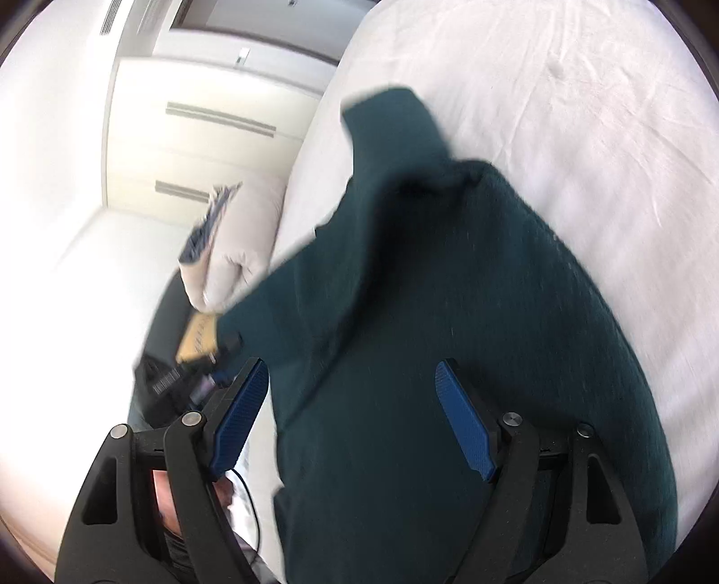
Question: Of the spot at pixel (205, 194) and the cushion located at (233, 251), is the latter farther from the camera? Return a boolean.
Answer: false

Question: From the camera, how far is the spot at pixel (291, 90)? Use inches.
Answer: 69.4 inches

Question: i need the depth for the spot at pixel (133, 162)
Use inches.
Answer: 72.2 inches

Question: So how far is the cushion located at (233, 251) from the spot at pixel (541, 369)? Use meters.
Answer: 1.178 meters

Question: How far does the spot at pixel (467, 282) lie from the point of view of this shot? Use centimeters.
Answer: 14.6 centimeters

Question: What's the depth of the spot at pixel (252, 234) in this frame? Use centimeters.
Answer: 115.9 centimeters

